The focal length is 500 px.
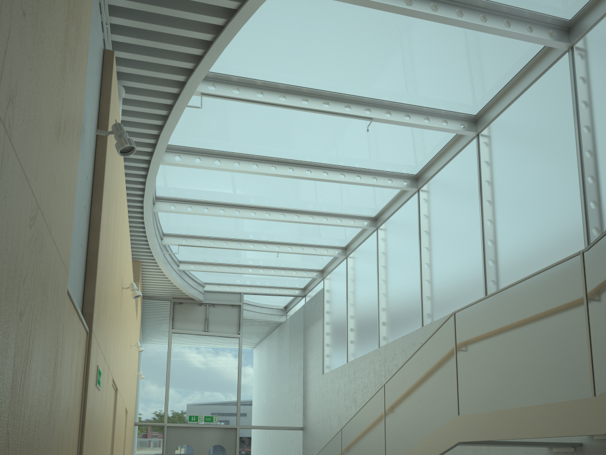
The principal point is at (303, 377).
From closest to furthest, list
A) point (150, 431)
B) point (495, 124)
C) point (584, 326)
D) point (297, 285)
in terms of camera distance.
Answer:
point (584, 326), point (495, 124), point (150, 431), point (297, 285)

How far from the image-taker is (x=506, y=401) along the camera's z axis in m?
4.08

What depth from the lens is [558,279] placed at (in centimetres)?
363

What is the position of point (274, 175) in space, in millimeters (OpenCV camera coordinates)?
(-457, -3299, 8176)

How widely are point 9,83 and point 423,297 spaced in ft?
25.7

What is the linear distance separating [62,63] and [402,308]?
311 inches

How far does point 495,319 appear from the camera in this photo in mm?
4275

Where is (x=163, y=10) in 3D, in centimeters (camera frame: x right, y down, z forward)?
(-129, -337, 462)

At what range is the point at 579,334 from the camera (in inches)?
135

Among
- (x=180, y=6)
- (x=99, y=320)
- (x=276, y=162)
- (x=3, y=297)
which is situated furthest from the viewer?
(x=276, y=162)

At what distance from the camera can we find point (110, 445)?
5.79 meters

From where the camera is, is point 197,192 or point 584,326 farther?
point 197,192

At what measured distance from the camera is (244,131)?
733 cm

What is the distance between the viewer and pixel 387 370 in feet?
31.7

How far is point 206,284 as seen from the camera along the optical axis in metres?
14.6

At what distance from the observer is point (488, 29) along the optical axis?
17.7 feet

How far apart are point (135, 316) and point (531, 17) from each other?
7907 mm

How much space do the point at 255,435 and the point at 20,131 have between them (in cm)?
1314

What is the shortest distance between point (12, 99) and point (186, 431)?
1294 centimetres

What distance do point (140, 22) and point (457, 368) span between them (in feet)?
14.5

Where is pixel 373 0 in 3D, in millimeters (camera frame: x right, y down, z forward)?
(696, -3717, 4951)

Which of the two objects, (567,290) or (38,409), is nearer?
(38,409)
